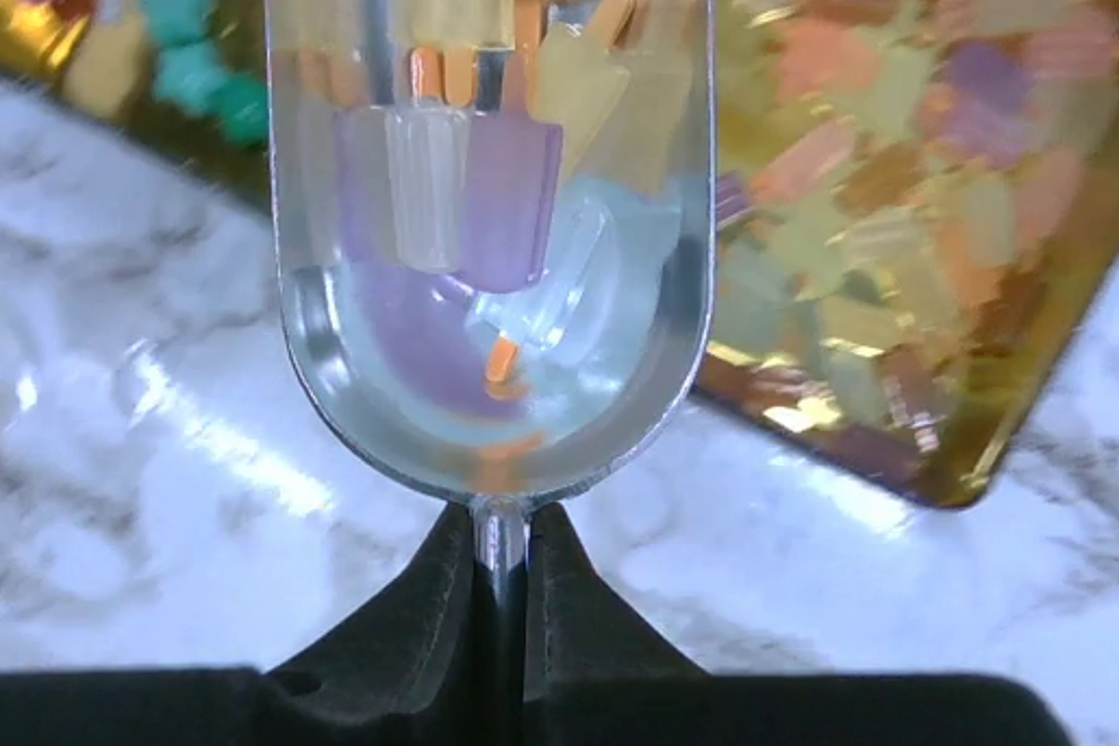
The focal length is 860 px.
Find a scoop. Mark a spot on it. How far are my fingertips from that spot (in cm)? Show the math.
Where the fingertips would meet: at (512, 522), depth ≈ 14.9 cm
Scoop: at (494, 414), depth ≈ 11.3 cm
Ahead = object depth - fingertip depth = 11.3 - 14.9 = -3.6 cm
Right of the fingertips ≈ -0.1 cm
Down from the fingertips ≈ -1.9 cm
Straight-line distance = sqrt(ahead^2 + right^2 + down^2) = sqrt((-3.6)^2 + (-0.1)^2 + (-1.9)^2) = 4.1 cm
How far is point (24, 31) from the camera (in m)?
0.270
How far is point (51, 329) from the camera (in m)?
0.288
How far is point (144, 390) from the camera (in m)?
0.289
